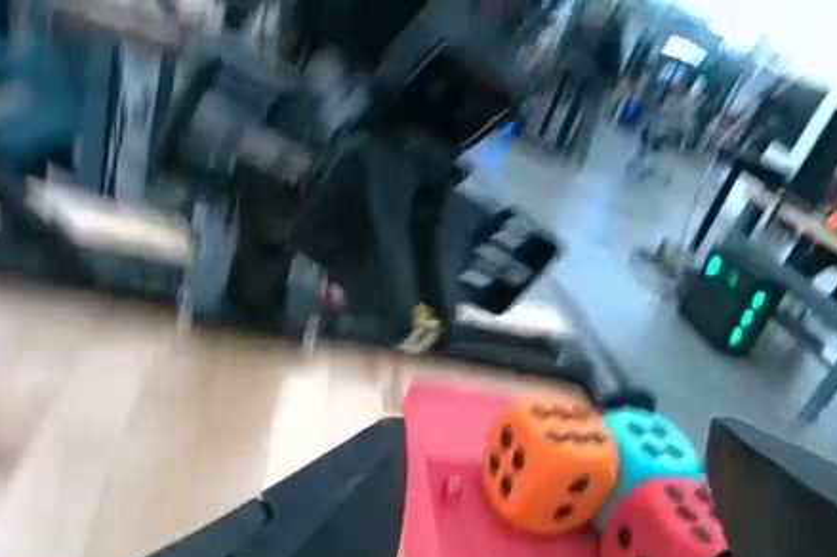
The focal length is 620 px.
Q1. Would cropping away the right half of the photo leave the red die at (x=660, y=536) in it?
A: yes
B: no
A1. B

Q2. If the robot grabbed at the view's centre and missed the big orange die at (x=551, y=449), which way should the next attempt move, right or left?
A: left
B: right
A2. B

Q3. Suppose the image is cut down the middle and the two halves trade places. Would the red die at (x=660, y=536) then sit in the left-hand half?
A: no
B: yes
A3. B

